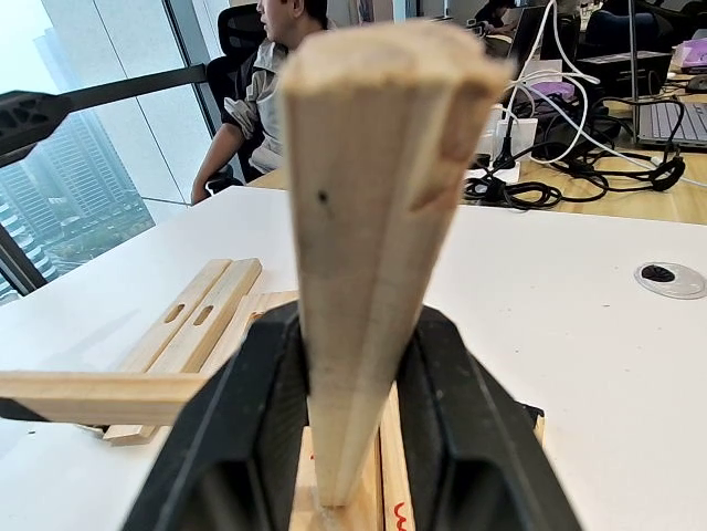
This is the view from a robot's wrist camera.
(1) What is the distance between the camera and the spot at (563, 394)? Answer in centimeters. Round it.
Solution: 24 centimeters
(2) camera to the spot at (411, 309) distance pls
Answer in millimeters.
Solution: 65 millimeters
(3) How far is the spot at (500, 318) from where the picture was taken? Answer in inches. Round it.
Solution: 12 inches
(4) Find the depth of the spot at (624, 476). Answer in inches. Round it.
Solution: 8 inches
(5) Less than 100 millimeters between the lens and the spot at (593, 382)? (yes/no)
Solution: no
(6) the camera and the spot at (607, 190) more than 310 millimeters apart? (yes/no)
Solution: yes
